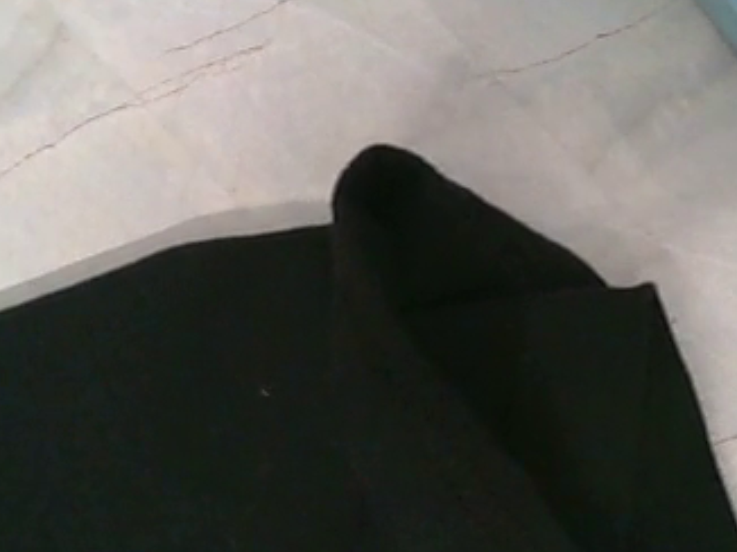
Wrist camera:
* **lens-to-surface at column 593, row 392 distance:** 16 centimetres
* **distance camera to the surface at column 188, row 127:** 19 centimetres
* **lens-to-surface at column 394, row 236 distance:** 17 centimetres
* **camera depth of the surface at column 129, row 392:** 19 centimetres
